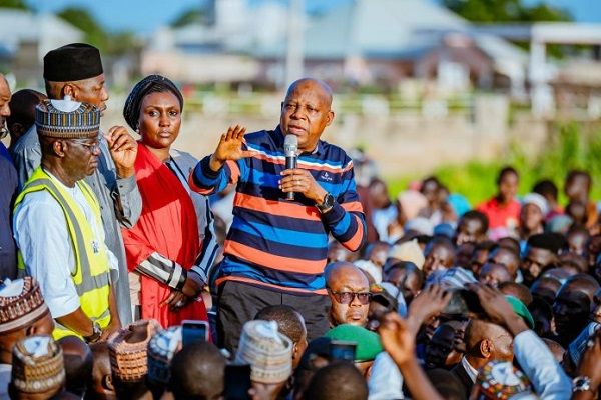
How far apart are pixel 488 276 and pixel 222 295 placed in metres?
2.85

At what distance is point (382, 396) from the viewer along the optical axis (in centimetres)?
423

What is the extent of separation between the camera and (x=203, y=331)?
4316 mm

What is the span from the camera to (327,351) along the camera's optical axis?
424cm

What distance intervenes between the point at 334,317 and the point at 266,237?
2.85ft

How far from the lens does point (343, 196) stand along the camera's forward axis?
5.63 metres

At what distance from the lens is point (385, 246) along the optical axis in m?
9.20

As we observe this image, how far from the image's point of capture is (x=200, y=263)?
599cm

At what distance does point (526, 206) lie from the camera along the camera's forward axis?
11.0 m

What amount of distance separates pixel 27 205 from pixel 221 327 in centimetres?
115

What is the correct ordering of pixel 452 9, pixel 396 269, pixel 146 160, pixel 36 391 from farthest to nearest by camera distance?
pixel 452 9, pixel 396 269, pixel 146 160, pixel 36 391

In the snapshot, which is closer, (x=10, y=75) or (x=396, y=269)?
(x=396, y=269)

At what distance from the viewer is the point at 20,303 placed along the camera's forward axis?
4398 mm

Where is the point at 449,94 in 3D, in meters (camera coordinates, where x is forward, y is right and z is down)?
(28.83, 3.77, -2.68)

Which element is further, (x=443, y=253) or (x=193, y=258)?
(x=443, y=253)

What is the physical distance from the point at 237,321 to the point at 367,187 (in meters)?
6.82

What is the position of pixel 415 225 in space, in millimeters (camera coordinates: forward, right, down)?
(10750, 1085, 242)

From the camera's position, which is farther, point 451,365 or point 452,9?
point 452,9

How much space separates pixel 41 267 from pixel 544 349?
2.16 metres

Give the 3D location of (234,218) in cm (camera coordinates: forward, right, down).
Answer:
(558, -32, 9)

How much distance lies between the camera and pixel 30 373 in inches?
156

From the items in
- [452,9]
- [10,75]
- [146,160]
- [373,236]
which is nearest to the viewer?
[146,160]

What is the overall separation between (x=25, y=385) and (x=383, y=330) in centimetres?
127
